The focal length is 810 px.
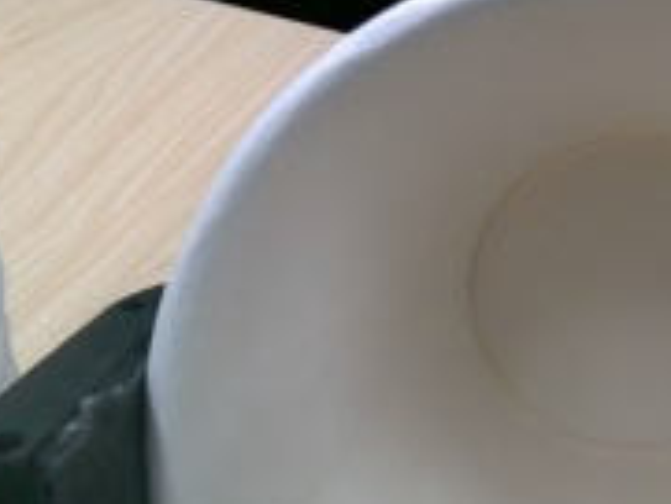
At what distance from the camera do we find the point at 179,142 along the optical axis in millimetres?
407

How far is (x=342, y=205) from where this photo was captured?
3.11 inches

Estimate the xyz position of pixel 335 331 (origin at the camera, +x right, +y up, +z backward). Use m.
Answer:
(0.000, -0.009, -0.088)

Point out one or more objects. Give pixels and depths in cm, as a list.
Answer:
- cup (635,276): 10.9 cm

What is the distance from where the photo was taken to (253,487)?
3.20 inches

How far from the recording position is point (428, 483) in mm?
96

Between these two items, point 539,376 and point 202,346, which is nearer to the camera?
point 202,346

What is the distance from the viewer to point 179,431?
0.244ft

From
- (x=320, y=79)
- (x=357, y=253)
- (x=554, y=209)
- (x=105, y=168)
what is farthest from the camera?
(x=105, y=168)

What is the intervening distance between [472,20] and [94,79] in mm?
417

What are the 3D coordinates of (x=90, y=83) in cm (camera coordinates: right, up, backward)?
(-12.3, 8.7, -44.6)

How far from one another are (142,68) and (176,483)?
1.380 ft

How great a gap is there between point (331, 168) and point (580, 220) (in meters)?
0.05

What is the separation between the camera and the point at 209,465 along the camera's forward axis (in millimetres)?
77

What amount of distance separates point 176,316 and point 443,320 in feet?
0.16

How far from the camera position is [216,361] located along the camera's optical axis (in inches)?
2.97

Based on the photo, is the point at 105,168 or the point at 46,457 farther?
the point at 105,168

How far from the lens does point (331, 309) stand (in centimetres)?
8.6
